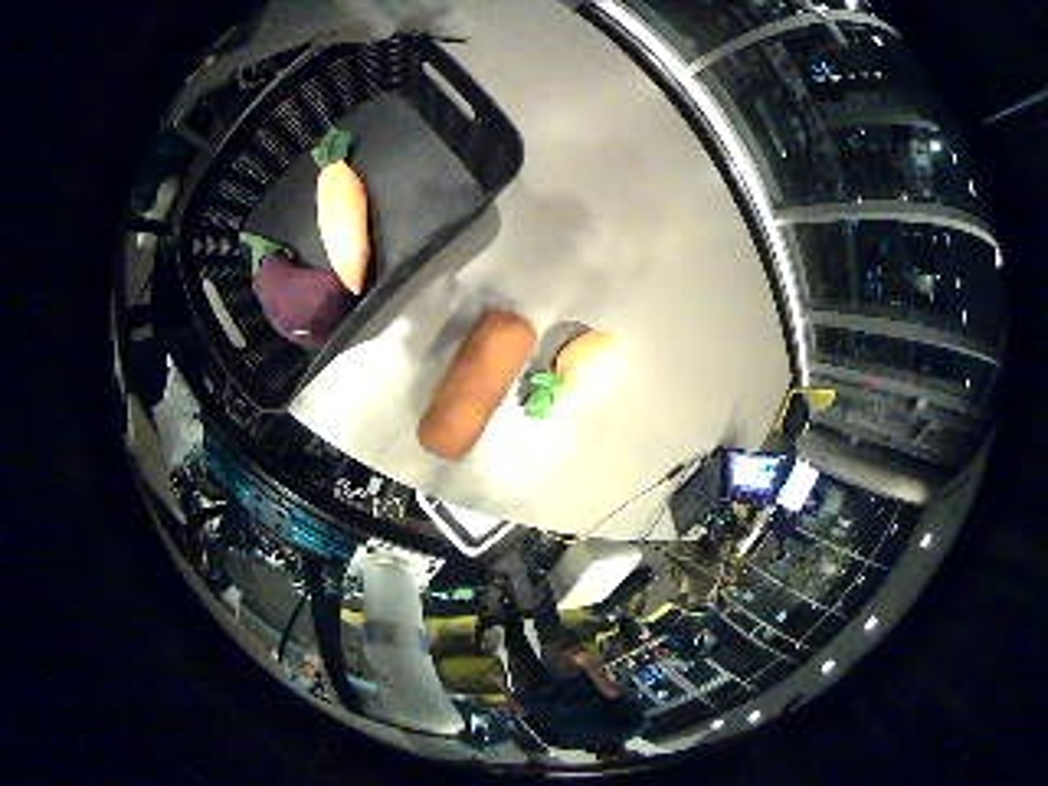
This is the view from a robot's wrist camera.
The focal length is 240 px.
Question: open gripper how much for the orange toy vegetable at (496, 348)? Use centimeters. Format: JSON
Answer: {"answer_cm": 7.4}

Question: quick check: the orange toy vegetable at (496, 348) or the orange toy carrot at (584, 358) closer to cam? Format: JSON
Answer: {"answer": "orange toy vegetable"}

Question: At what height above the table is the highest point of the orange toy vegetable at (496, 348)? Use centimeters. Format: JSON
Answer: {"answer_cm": 8.0}

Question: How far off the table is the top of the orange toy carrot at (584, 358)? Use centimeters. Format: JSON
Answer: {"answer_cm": 8.4}

